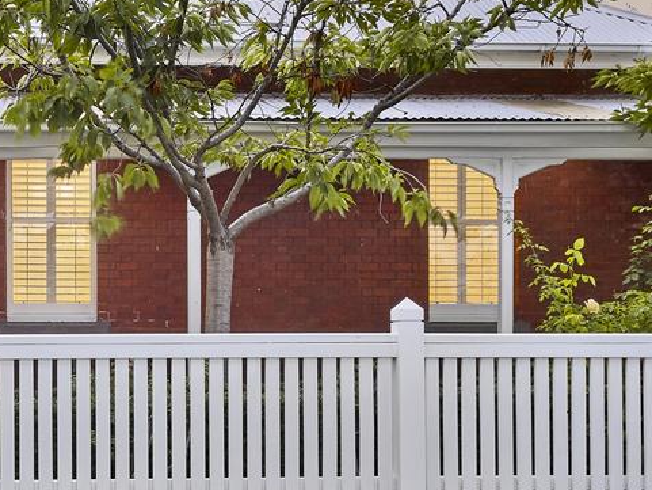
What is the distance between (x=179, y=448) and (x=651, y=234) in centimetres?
897

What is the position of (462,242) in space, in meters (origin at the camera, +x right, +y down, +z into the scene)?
(1.63, -0.03, 13.35)

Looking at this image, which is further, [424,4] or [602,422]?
[424,4]

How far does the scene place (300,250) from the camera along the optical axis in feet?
41.1

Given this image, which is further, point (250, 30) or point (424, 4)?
point (250, 30)

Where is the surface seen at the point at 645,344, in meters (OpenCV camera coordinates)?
(1.66, 0.53, 5.95)

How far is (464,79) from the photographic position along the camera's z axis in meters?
13.7

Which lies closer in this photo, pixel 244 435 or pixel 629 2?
pixel 244 435

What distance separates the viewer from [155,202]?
40.0ft

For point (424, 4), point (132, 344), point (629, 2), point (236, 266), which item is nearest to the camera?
point (132, 344)

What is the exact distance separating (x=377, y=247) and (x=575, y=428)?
696 cm

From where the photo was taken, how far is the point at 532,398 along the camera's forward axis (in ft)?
19.2

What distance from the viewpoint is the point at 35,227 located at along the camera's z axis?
1201 cm

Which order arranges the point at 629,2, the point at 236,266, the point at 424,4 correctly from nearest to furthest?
1. the point at 424,4
2. the point at 236,266
3. the point at 629,2

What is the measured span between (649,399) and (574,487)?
62cm

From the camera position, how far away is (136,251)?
40.0ft

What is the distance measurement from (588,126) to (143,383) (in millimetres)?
6712

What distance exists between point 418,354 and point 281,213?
6.99 meters

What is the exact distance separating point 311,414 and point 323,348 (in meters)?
0.35

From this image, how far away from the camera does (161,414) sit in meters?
5.33

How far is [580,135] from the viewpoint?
10.9 meters

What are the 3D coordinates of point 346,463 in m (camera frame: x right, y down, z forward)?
(0.09, 1.15, 5.58)

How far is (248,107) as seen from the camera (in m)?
6.50
